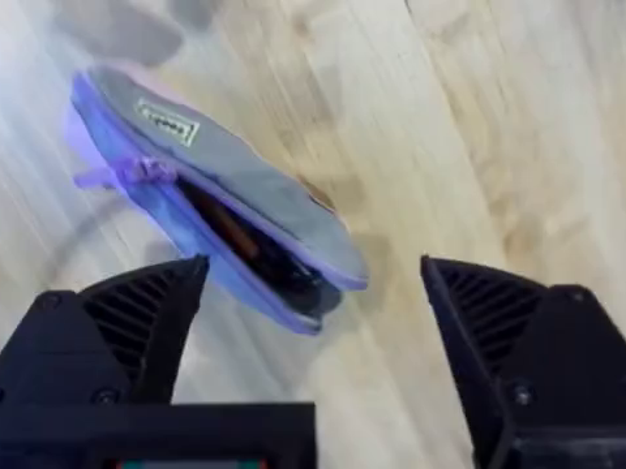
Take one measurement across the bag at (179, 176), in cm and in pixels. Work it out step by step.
True span ≈ 21.2 cm
Opposite edges: (71, 99), (340, 291)
Span in pixels = √((340 - 71)² + (291 - 99)²) = 330 px
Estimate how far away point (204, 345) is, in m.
0.37
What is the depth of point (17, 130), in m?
0.32
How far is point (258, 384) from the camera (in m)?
0.39
